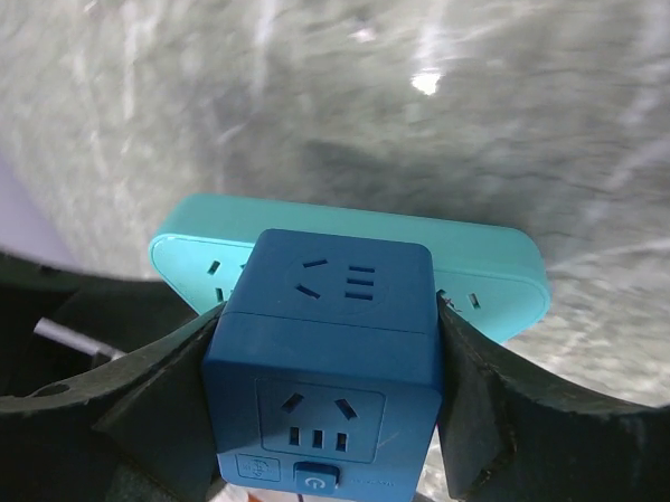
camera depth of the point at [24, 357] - 21.0cm
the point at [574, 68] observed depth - 13.1cm
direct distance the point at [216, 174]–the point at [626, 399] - 25.4cm
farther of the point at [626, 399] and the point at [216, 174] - the point at [216, 174]
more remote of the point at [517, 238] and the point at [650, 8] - the point at [517, 238]
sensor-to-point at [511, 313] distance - 16.1cm
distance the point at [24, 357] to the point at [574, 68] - 25.7cm
